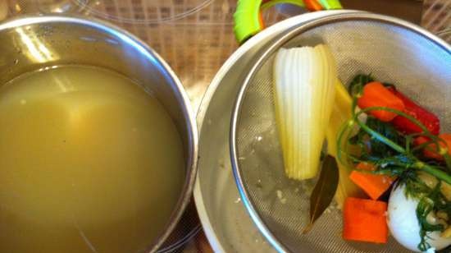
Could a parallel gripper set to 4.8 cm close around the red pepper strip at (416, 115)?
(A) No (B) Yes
(B) Yes
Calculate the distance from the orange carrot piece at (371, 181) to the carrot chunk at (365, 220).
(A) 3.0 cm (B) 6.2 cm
(A) 3.0 cm
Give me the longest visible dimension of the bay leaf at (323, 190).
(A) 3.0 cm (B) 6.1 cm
(B) 6.1 cm
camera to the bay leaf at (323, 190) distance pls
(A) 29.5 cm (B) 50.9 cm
(B) 50.9 cm
